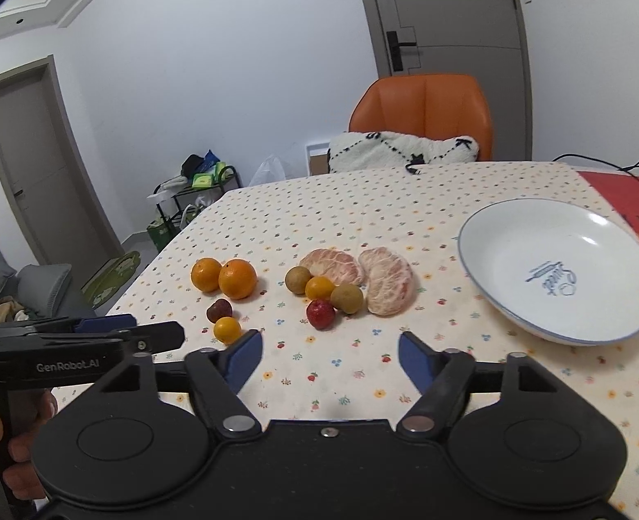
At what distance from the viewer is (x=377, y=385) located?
0.196 m

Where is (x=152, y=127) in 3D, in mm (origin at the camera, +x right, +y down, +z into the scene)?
(-1214, -959, 1833)

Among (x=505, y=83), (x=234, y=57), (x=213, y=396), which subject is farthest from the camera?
(x=234, y=57)

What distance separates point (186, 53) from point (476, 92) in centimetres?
174.1

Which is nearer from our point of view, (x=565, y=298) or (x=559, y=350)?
(x=559, y=350)

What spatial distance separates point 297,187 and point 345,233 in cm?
21.6

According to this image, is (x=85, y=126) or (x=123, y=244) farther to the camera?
(x=123, y=244)

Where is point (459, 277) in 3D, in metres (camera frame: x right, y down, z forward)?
(0.129, 0.016, 0.262)

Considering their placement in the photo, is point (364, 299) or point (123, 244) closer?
point (364, 299)

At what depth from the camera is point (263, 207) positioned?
19.93 inches

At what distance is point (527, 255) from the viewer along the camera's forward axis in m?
0.253

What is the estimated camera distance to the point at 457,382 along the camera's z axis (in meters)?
0.071

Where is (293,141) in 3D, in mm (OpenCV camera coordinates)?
(-162, -709, 1742)

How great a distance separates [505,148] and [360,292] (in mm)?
1726

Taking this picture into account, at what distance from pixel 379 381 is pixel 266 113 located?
1.790 m

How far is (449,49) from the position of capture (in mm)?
1218

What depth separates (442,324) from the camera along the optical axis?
0.225 meters

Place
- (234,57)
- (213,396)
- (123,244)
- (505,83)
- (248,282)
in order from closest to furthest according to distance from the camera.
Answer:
(213,396) → (248,282) → (505,83) → (234,57) → (123,244)

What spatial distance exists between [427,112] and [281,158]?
967mm

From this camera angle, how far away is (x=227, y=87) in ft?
5.257

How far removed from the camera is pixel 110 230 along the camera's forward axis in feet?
7.459

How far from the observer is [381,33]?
4.122 feet

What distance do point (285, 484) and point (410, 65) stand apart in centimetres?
173.8
